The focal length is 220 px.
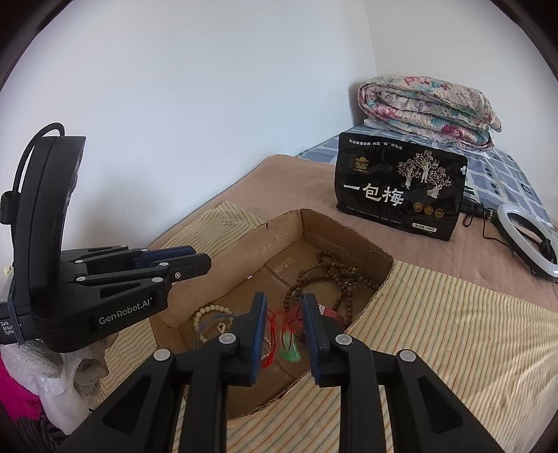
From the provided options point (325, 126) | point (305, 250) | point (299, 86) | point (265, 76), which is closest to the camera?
point (305, 250)

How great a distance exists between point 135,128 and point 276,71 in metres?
0.447

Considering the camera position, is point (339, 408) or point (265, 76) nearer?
point (339, 408)

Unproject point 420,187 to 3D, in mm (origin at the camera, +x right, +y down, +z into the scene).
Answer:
(233, -91, 295)

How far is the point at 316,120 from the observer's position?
740 millimetres

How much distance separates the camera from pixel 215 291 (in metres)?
0.279

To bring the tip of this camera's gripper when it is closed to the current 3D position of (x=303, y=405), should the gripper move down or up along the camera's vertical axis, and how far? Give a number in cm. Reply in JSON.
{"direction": "down", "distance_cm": 13.0}

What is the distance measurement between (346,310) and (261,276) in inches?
5.07

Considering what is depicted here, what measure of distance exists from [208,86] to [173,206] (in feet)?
0.988

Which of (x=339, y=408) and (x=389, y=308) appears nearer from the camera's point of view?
(x=339, y=408)

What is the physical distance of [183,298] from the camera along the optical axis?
0.820 feet

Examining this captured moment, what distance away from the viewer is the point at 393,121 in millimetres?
818

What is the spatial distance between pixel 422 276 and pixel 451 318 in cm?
7.9

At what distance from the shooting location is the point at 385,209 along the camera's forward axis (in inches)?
13.47

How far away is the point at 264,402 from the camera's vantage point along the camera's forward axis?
0.582 feet

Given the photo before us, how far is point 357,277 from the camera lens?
26.8 cm

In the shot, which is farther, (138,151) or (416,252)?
(138,151)

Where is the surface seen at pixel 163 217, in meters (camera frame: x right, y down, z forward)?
(-0.273, -0.059, 0.446)

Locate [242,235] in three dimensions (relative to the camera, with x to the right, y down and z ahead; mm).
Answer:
(-70, -14, 388)

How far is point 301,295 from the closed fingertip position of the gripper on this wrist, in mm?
144

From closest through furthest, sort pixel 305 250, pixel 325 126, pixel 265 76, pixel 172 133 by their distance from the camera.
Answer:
pixel 305 250
pixel 172 133
pixel 265 76
pixel 325 126

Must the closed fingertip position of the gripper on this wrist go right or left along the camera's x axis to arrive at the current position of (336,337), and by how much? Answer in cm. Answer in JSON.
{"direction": "right", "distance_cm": 2.1}

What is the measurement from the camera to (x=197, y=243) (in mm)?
388

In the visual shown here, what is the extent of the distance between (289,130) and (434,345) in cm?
70.2

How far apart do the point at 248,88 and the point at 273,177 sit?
0.880 ft

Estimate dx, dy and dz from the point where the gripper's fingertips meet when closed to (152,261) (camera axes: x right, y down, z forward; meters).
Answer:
(-0.103, -0.021, 0.021)

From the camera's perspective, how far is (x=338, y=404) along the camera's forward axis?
0.547ft
